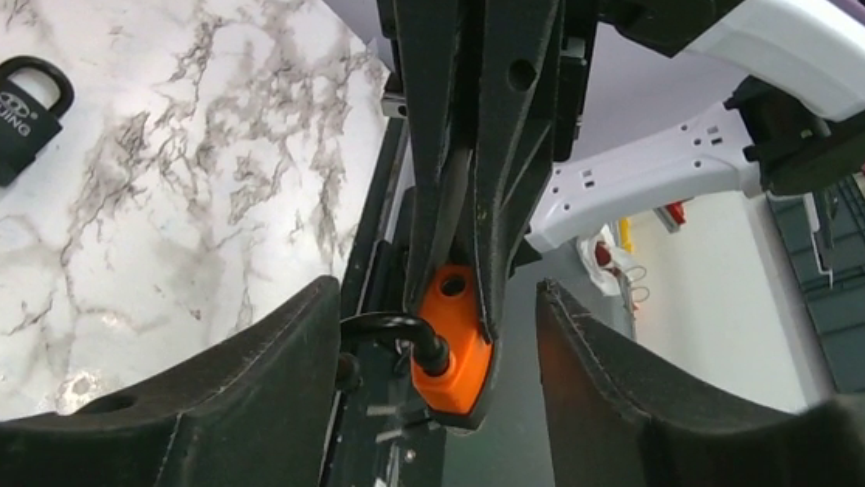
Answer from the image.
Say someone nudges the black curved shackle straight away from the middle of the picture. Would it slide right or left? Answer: Left.
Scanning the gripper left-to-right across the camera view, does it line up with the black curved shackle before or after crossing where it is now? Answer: Before.
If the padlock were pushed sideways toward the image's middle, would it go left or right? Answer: Right.
